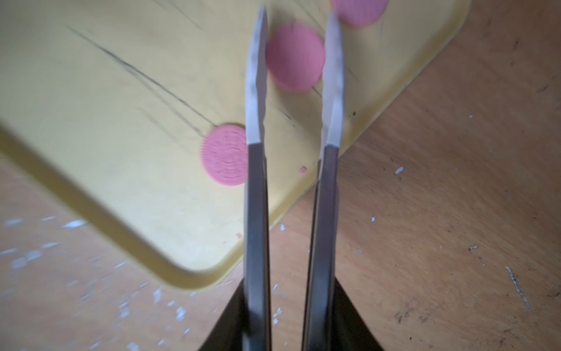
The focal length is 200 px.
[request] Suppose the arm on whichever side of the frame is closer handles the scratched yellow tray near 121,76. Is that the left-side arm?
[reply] yes
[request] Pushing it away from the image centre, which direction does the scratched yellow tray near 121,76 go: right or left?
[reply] left
